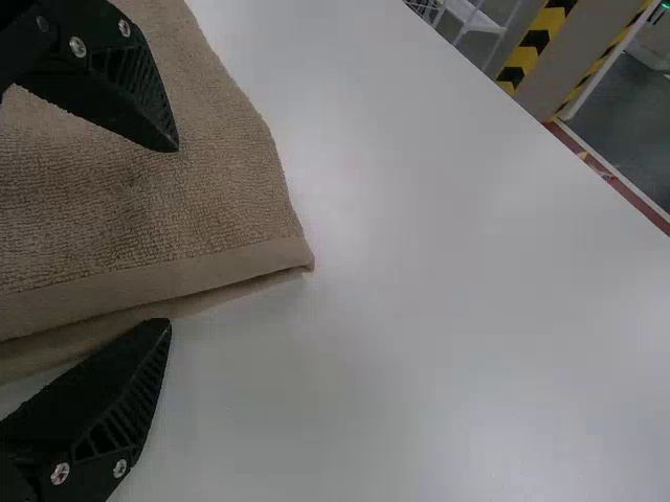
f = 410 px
The spot at column 89, row 278 lies at roughly 16.9 cm from the camera.
A straight line from the spot at column 421, row 69 to the spot at column 363, row 233 would be 27.7 cm long.
Measured point to point, the spot at column 89, row 278 and the spot at column 542, row 212 are 32.5 cm apart.
The range from the camera to the spot at column 9, row 212 is 17.4 cm.
Relative to the camera, the spot at column 542, row 212 sits at a depth of 34.1 cm.
The spot at column 113, row 243 sits 18.0 cm from the camera.
